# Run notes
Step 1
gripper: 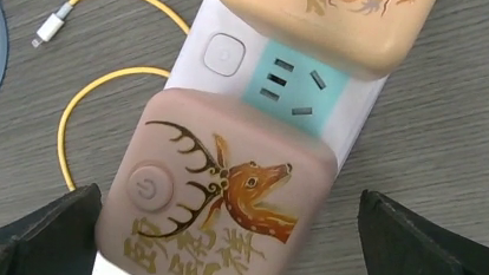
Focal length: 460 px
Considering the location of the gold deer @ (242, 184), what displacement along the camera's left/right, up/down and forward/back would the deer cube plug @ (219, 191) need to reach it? 0.6 cm to the right / 0.2 cm up / 0.2 cm back.
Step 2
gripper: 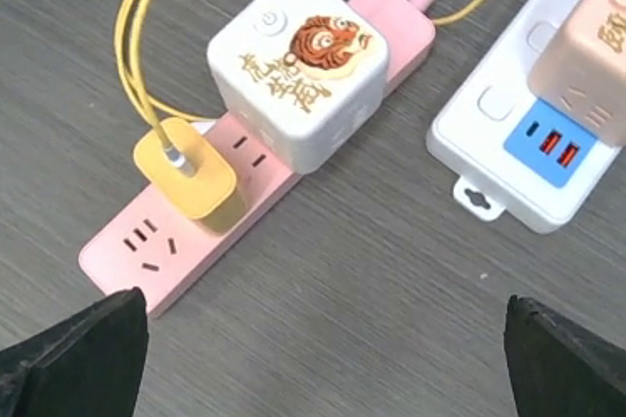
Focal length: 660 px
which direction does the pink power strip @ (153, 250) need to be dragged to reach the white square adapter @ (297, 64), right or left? Right.
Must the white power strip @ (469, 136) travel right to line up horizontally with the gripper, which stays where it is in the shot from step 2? No.
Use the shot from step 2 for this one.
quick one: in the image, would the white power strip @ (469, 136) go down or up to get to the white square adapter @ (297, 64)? Up.
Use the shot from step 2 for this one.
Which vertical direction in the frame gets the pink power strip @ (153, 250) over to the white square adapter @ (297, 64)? Up.
